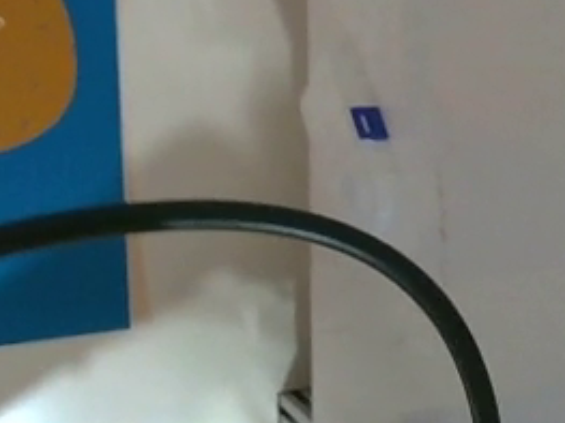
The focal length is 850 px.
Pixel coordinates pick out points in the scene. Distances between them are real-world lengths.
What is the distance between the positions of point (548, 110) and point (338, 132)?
0.236m

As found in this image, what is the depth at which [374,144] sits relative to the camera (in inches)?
21.18

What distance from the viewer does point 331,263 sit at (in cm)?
63.9

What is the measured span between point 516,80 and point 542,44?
0.089ft

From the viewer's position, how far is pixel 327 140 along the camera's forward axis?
625mm

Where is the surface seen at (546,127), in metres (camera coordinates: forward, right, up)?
(0.386, 0.125, 0.040)

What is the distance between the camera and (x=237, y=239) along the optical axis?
0.728 metres

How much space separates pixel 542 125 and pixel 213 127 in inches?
14.41

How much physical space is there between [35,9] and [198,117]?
14.3cm

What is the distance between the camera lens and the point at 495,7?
1.367ft

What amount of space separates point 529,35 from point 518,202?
0.083m

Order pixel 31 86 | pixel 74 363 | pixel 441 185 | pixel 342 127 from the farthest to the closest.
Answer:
pixel 74 363, pixel 31 86, pixel 342 127, pixel 441 185

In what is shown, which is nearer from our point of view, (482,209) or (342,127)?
(482,209)

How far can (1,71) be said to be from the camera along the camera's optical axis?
2.121 feet

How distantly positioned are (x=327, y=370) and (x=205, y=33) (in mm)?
285

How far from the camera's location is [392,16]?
20.42 inches

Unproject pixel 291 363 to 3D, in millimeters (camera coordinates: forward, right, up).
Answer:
(764, 10, -136)

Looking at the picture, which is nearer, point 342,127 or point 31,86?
point 342,127

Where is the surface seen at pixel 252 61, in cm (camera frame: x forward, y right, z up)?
(71.1, -2.3, 12.5)

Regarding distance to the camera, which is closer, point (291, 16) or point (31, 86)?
point (31, 86)

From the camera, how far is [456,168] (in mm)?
464

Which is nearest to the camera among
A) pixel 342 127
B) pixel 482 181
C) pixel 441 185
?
pixel 482 181

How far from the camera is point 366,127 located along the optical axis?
0.534 m
